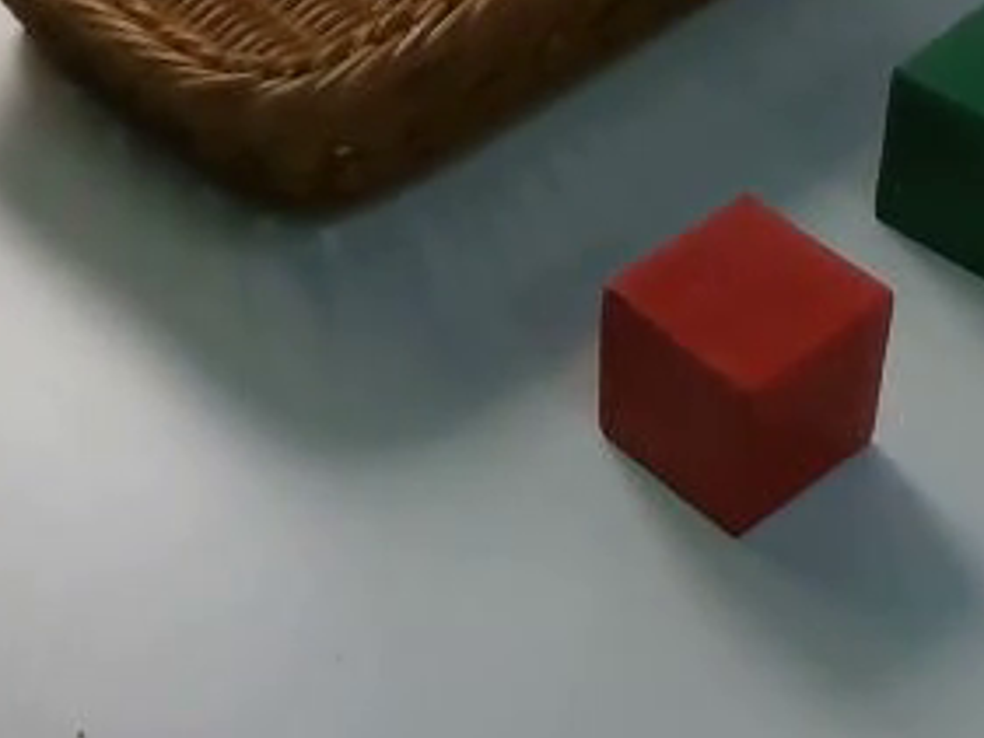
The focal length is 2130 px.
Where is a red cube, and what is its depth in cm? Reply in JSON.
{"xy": [747, 362], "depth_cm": 47.9}
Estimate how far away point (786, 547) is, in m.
0.51
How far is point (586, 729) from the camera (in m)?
0.47
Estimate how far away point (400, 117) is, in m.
0.57
